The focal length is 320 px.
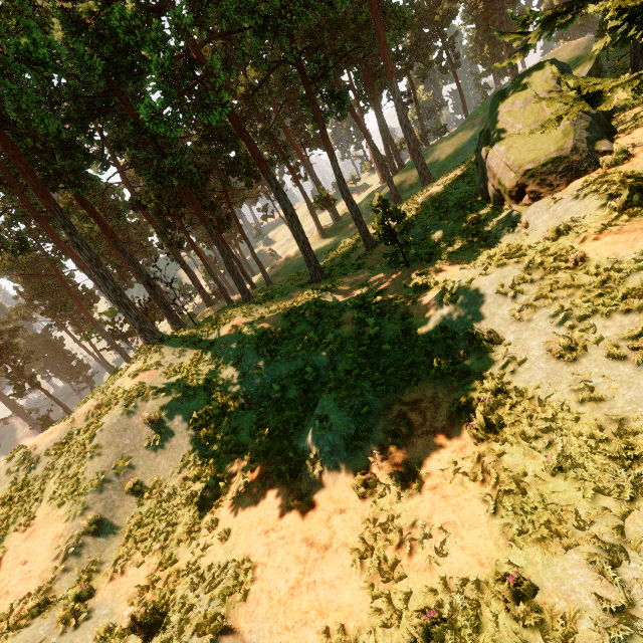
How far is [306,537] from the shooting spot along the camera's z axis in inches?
281

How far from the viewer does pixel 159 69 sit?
512 inches

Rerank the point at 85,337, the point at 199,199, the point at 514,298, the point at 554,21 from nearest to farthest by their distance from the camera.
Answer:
the point at 514,298, the point at 554,21, the point at 199,199, the point at 85,337

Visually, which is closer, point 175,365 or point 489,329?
point 489,329

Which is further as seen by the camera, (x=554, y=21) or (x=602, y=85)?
(x=554, y=21)

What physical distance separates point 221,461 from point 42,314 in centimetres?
5113

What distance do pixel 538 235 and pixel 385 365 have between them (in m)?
6.40

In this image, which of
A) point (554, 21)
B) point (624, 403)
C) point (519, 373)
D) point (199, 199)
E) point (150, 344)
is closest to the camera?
point (624, 403)

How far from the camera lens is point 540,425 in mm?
6035

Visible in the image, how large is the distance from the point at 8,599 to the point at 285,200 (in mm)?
19673

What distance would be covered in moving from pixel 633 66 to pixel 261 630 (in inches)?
793

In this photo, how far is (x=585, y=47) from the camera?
35.3 m

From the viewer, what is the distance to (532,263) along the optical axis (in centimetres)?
830

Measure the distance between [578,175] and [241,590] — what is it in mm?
14614

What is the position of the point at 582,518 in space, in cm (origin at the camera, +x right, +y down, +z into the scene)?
(376, 285, 464)

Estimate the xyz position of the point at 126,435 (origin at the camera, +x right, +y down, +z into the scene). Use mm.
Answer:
(-7992, 4664, 13148)

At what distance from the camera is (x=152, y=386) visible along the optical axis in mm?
14500

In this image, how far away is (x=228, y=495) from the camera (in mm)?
10031

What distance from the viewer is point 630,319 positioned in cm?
596

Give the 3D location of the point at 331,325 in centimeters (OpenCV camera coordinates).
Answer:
(38, 14, 1274)

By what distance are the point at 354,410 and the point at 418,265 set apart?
8.41 meters

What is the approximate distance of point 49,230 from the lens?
2453cm
